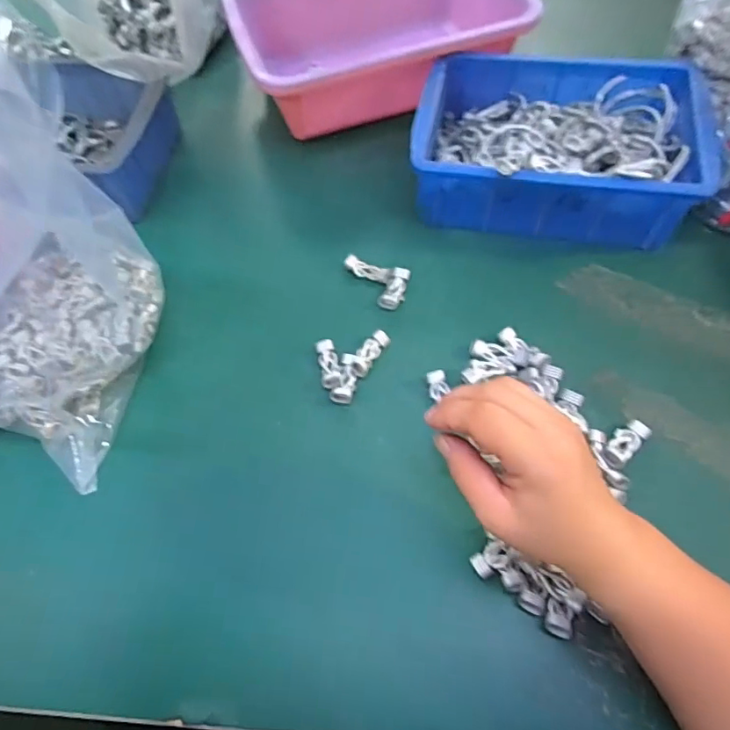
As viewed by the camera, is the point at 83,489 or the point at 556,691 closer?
the point at 556,691

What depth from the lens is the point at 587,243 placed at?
1.561 ft

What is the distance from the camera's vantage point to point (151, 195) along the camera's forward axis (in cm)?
53.3

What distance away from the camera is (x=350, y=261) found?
0.471 meters

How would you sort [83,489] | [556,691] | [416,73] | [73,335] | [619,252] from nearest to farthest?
[556,691] → [83,489] → [73,335] → [619,252] → [416,73]

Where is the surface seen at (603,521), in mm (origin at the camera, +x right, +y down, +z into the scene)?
(121, 81, 260)

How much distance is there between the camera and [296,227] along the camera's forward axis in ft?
1.706

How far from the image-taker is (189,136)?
60.6 centimetres

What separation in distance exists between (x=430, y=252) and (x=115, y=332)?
28.8cm

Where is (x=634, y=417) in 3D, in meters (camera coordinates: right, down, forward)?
(0.201, 0.041, 0.388)

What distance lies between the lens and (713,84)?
0.484 meters

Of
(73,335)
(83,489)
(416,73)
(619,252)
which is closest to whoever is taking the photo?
(83,489)

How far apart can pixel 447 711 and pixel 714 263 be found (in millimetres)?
442

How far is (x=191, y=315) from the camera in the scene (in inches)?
17.72

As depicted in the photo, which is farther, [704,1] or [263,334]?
[704,1]

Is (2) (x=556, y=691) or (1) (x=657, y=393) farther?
(1) (x=657, y=393)

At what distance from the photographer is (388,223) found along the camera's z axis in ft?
1.677

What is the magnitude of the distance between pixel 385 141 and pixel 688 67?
0.287 m

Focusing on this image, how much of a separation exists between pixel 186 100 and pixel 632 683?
0.725m

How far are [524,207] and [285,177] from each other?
264mm

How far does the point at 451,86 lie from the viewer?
1.784ft

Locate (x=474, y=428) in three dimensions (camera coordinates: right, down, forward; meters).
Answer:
(0.056, 0.033, 0.262)

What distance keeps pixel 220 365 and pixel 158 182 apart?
0.807 ft
